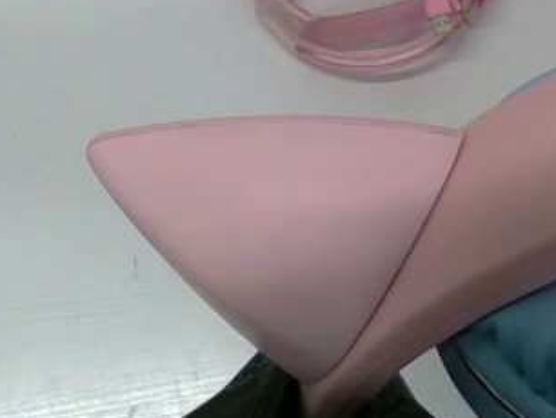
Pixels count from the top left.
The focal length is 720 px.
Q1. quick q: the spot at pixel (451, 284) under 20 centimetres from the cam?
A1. Yep

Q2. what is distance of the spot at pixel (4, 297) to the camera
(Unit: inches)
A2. I'd estimate 20.4 inches.

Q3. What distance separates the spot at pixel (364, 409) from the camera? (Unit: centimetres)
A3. Somewhere near 10.6 centimetres.

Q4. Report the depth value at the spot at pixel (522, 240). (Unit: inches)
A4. I'd say 3.2 inches.

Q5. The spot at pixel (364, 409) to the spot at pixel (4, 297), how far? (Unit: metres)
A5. About 0.461 metres apart.

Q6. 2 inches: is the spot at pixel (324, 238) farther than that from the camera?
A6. Yep

